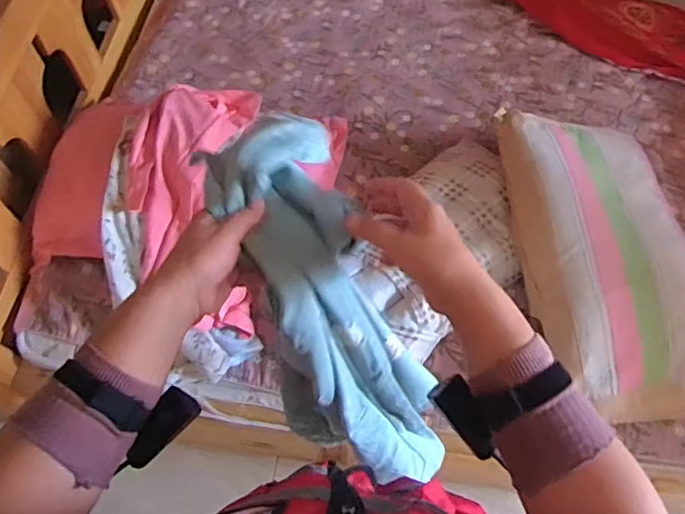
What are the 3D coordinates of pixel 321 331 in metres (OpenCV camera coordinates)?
(-0.021, 0.076, 0.587)

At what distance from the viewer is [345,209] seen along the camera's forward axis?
1.818 ft

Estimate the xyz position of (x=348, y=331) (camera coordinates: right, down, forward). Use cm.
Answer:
(0.7, 7.8, 60.4)

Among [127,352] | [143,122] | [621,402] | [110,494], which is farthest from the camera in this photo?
[110,494]

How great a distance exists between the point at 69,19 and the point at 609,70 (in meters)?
1.28

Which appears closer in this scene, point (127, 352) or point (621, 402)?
point (127, 352)

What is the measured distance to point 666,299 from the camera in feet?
3.52

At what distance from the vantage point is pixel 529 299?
3.730 feet

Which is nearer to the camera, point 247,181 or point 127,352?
point 127,352

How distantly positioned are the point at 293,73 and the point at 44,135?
0.60 meters

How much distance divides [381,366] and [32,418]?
35.5 cm

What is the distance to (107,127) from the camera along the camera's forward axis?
132.7 centimetres

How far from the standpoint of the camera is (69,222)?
1.23 metres

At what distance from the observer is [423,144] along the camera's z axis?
1355mm

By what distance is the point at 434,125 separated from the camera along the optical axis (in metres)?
1.39

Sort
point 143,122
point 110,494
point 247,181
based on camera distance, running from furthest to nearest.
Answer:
point 110,494, point 143,122, point 247,181

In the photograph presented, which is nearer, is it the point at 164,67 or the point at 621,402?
the point at 621,402

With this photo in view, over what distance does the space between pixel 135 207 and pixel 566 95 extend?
3.449 feet

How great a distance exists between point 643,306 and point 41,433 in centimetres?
101.7

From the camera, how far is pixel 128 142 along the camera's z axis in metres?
1.13

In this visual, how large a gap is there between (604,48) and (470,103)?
0.39 m

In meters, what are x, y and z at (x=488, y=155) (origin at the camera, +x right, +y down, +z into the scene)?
(0.325, -0.225, 1.277)

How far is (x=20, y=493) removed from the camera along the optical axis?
0.41 meters
